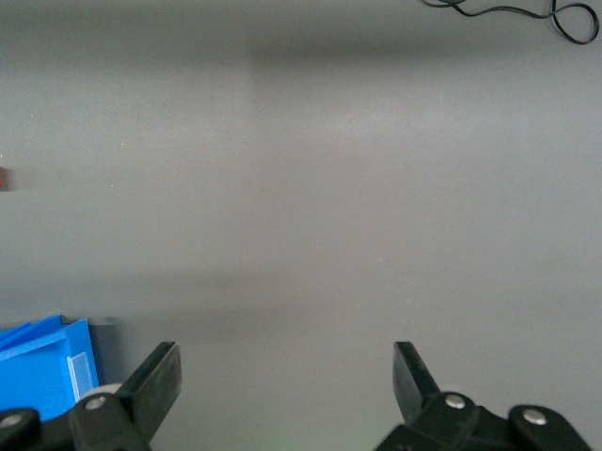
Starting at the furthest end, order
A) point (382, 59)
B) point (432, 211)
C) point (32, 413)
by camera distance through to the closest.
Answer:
point (432, 211), point (382, 59), point (32, 413)

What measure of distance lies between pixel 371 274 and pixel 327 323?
11.1 centimetres

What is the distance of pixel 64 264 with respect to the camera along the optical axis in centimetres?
60.9

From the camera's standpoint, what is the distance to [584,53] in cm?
54.2

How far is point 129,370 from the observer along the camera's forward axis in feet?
2.083

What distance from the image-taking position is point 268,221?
23.25 inches

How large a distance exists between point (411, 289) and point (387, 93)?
1.043ft

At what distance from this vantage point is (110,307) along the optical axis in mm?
620

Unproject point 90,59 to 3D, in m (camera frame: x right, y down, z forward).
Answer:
(-0.328, -0.258, 0.556)

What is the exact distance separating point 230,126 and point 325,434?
0.559 meters

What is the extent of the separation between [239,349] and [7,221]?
443 millimetres

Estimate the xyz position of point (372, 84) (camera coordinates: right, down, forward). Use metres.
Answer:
(0.105, -0.219, 0.554)

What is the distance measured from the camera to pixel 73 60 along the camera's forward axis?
1.824ft

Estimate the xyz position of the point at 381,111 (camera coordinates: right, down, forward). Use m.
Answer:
(0.120, -0.179, 0.560)

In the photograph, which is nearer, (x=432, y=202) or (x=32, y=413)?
(x=32, y=413)

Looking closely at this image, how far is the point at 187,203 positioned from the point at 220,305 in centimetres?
18.0

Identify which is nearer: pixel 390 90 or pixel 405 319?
pixel 390 90

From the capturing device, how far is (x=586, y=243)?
58.8 cm

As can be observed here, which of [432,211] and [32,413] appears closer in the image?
[32,413]

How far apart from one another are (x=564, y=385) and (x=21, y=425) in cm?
78.3

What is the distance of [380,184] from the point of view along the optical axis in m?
0.579

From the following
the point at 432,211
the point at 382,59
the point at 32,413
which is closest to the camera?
the point at 32,413

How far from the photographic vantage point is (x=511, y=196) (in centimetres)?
57.8
